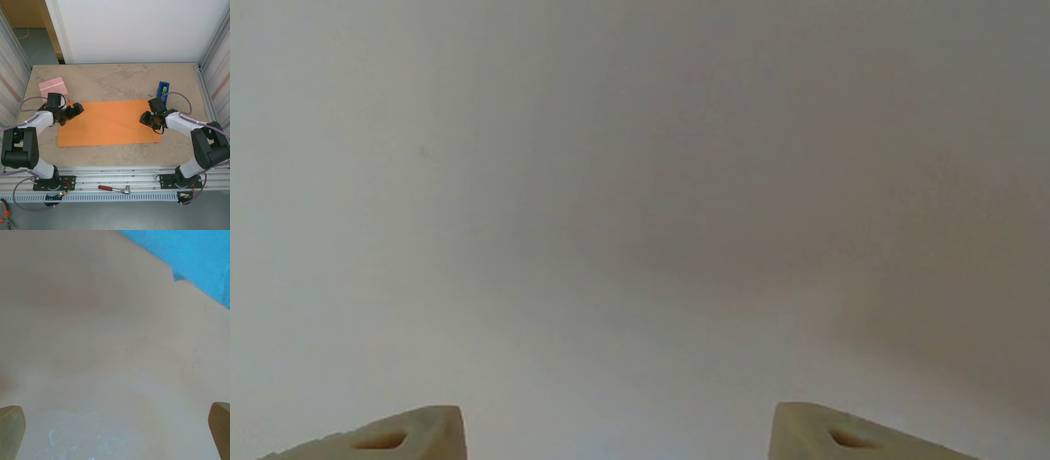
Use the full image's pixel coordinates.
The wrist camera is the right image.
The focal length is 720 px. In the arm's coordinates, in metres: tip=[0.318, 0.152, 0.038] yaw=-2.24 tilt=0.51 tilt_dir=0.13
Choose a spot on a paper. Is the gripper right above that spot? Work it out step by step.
Paper: pixel (619, 112)
Where the gripper would land: (682, 366)
Error right in the picture ≈ -0.010 m
Error up in the picture ≈ 0.042 m
Picture right, in the arm's axes = (cos(yaw), sin(yaw)) = (cos(-2.24), sin(-2.24)) = (-0.620, -0.784)
Picture up, in the arm's axes = (-sin(yaw), cos(yaw)) = (0.784, -0.620)
Move = error right × picture right + error up × picture up = -0.010 × (-0.620, -0.784) + 0.042 × (0.784, -0.620) = (0.039, -0.018) m
New position = tip + move = (0.318, 0.152) + (0.039, -0.018) = (0.357, 0.134) m
Distance to move = √(0.039² + (-0.018)²) = 0.043 m
Lined up (within 0.02 m)? 0.043 ≥ 0.02, so no
